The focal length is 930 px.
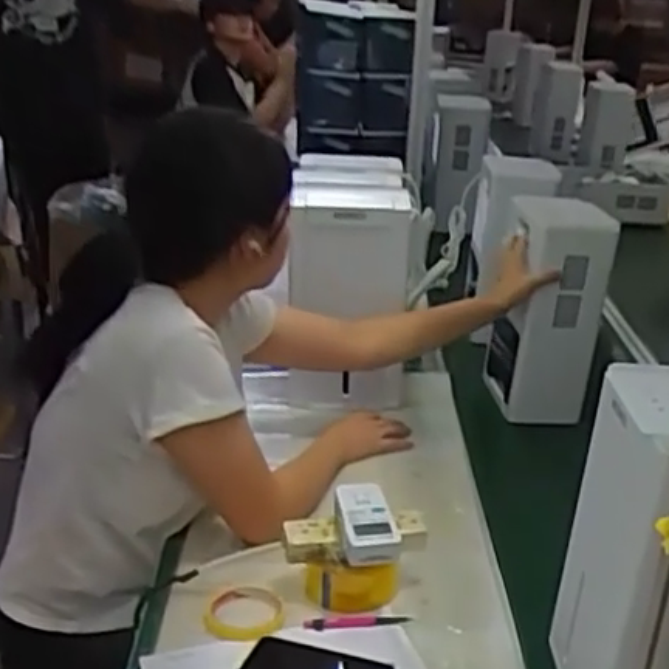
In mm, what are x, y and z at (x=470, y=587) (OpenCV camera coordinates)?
(168, 315, 1134)

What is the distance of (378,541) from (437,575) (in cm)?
14.6

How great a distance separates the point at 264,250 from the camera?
118.9cm

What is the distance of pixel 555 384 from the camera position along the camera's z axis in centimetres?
160.3

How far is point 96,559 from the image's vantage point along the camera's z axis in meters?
1.213

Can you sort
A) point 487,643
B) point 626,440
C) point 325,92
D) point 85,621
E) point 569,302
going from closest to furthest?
1. point 626,440
2. point 487,643
3. point 85,621
4. point 569,302
5. point 325,92

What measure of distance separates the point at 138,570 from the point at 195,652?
242mm

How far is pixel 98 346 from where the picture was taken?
1.151m

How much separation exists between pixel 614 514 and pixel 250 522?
470mm

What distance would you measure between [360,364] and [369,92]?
1357mm

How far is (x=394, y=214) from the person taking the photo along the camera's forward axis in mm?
1534

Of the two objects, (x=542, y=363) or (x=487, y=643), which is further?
(x=542, y=363)

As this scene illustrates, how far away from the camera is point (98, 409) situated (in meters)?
1.142

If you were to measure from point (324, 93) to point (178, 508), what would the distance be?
1.686 meters

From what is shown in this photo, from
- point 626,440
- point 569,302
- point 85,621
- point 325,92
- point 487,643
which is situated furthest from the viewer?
point 325,92

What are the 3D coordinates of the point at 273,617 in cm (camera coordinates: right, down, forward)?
(-7.2, 33.0, 107.3)

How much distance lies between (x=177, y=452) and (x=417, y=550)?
0.326 m

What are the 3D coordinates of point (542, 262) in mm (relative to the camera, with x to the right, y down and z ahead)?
(340, -118, 1516)

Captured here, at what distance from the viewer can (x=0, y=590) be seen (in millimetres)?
1235

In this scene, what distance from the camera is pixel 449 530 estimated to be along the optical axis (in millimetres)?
1261

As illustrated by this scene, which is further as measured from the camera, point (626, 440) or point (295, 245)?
point (295, 245)

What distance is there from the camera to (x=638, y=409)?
881mm

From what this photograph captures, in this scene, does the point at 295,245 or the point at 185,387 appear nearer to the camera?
the point at 185,387
